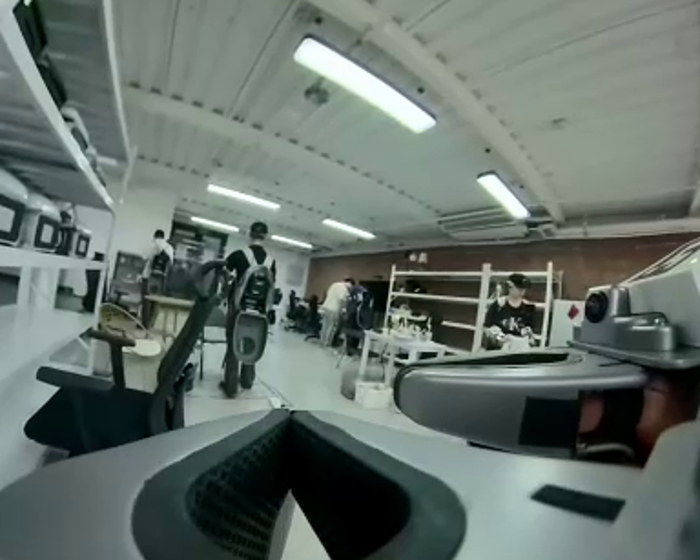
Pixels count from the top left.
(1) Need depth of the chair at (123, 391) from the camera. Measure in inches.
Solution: 37.8
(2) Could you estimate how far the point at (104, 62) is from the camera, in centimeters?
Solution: 64.0
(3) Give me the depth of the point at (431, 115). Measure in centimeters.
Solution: 195.1
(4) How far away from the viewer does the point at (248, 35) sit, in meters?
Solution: 1.558
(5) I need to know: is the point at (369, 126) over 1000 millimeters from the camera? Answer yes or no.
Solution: Yes.
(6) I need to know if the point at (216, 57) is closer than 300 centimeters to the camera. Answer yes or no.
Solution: Yes.
